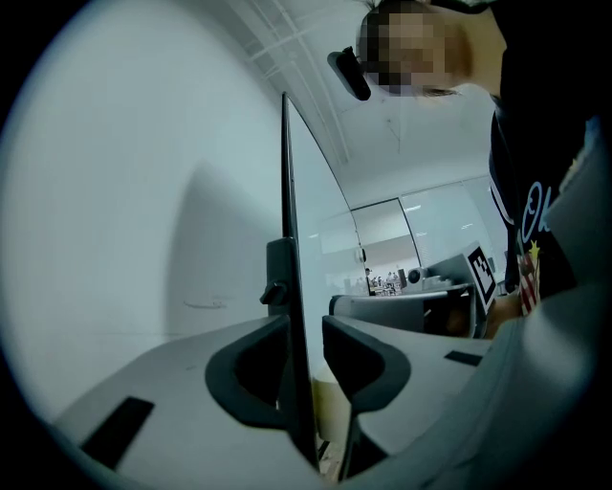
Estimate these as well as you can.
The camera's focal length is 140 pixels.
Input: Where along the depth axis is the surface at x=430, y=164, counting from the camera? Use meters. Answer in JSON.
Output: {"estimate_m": 1.783}
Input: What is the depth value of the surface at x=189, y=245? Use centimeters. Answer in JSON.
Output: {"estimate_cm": 27.8}
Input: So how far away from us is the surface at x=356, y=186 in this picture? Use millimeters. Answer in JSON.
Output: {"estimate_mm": 2172}
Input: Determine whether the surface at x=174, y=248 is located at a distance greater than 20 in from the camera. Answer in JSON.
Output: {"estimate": false}
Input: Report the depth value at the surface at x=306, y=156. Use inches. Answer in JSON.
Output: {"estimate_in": 12.7}
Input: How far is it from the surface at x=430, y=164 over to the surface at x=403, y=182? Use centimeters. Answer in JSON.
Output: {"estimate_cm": 67.3}
